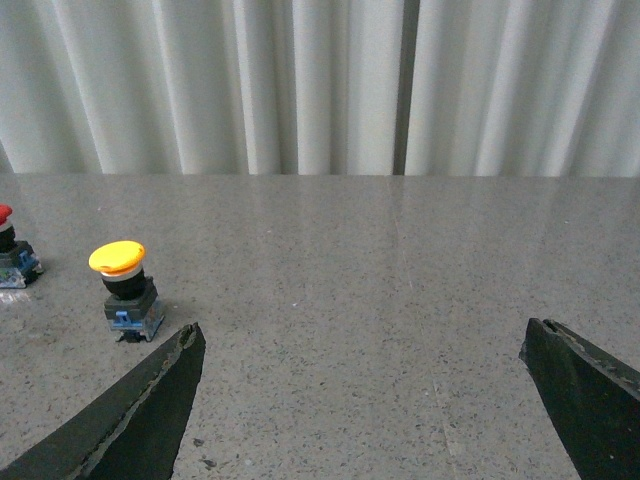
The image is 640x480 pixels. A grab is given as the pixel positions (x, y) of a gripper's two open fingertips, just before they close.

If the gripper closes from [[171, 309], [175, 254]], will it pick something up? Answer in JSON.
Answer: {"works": false, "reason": "slips"}

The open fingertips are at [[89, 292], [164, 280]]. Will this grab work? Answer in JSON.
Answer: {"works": true}

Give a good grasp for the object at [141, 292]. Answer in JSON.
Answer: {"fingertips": [[84, 296], [165, 273]]}

